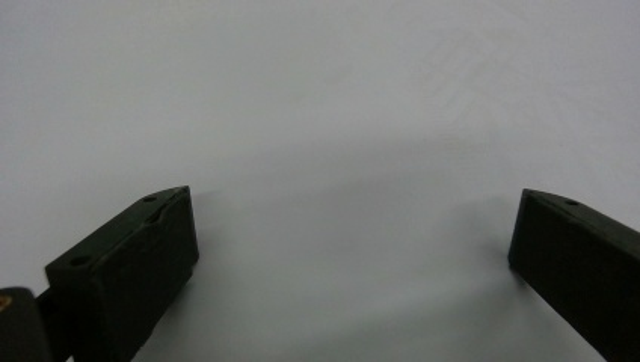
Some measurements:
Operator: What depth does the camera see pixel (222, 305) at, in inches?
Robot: It's 4.1 inches away.
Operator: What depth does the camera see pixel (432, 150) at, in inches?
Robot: It's 5.0 inches away.
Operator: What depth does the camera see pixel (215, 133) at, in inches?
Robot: It's 5.1 inches away.
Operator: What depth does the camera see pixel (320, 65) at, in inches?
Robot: It's 5.7 inches away.
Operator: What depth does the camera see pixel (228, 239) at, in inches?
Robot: It's 4.4 inches away.
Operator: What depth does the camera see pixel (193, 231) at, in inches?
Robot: It's 3.5 inches away.
